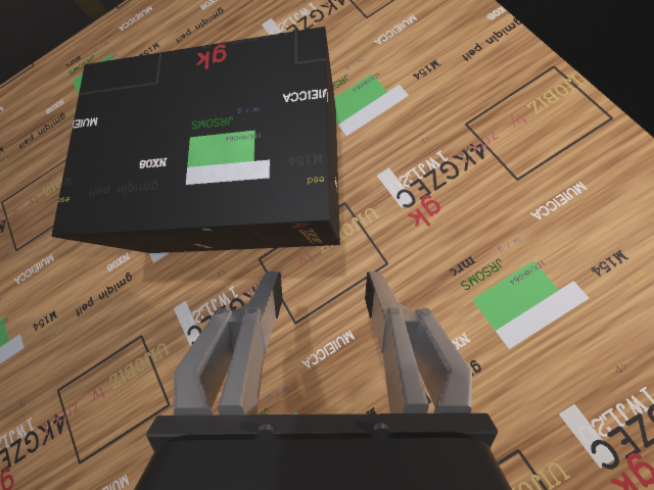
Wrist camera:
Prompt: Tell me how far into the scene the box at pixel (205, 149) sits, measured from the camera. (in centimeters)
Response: 16.6 cm

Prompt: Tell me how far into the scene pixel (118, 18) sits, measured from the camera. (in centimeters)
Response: 32.0 cm

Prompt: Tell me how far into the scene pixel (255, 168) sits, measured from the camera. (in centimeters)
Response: 15.8 cm

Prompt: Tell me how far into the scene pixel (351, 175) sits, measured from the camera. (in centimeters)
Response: 23.7 cm

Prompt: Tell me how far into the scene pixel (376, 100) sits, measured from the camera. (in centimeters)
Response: 24.8 cm

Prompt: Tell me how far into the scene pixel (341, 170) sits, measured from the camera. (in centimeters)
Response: 23.9 cm

